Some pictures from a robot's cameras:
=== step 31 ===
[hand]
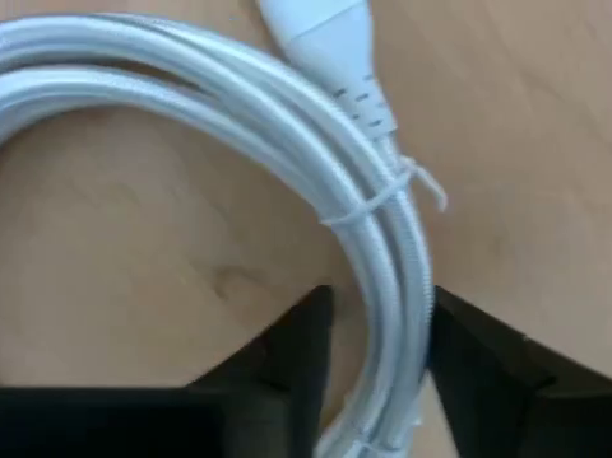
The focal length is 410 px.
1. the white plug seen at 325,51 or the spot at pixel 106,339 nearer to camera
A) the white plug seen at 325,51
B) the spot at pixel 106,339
A)
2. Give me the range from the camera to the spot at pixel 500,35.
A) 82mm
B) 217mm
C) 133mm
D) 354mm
A)
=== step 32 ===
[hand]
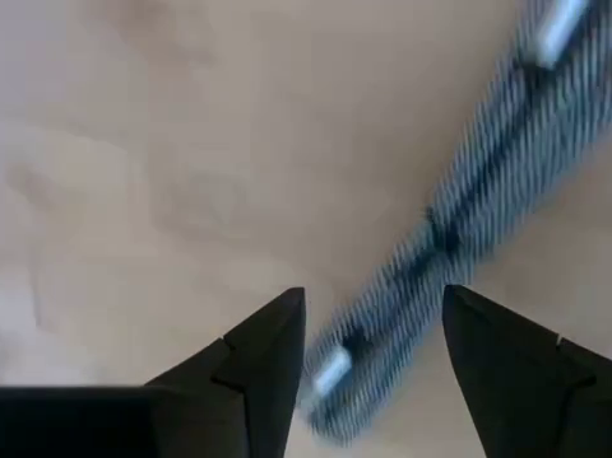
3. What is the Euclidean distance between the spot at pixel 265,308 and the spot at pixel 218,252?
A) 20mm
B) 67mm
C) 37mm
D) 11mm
B)
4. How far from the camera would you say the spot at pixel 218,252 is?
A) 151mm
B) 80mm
A)
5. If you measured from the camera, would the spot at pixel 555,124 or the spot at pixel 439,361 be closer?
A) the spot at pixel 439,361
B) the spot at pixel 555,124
B)
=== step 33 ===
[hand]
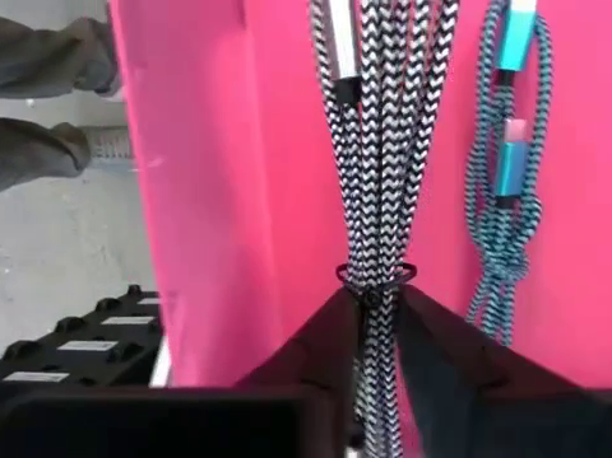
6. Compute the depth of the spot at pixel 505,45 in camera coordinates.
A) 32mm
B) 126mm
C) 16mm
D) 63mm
B)
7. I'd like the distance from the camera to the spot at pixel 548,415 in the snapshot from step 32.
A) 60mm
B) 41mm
A)
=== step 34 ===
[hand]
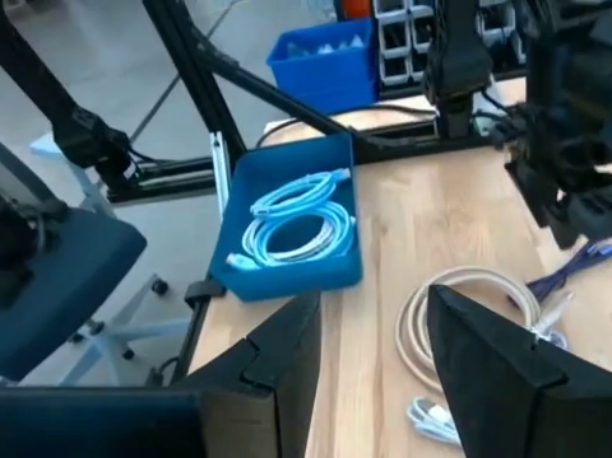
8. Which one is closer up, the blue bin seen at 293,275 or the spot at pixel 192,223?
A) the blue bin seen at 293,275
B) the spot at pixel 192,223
A)
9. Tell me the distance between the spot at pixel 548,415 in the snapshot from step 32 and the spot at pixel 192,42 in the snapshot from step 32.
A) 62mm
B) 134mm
B)
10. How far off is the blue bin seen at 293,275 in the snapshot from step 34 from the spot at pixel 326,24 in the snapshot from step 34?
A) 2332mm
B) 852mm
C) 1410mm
A)
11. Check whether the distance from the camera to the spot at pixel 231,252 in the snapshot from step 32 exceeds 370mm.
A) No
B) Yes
A)
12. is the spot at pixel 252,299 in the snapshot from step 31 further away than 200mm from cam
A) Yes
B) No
B)
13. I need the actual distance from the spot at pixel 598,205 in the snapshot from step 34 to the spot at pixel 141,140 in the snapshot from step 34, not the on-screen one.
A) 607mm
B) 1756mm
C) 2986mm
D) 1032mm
C)
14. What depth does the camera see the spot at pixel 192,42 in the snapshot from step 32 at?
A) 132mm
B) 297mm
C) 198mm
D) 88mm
A)
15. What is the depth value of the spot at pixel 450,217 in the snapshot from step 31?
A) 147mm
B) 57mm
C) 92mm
C)
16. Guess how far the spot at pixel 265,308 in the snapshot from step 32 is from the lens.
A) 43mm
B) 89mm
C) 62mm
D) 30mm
B)
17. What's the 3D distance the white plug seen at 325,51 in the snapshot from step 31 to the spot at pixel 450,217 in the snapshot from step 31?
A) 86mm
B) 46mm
B)
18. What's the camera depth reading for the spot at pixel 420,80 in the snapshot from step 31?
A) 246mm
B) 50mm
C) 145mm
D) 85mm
D)
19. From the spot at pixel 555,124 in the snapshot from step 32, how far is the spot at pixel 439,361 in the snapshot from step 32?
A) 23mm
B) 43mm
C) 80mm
C)
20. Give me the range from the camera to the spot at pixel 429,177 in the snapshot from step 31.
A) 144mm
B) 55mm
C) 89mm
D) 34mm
C)
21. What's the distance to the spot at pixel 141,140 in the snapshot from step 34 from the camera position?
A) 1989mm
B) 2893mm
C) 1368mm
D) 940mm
B)
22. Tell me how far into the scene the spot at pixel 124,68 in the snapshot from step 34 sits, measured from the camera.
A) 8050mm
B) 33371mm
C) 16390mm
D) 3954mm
D)
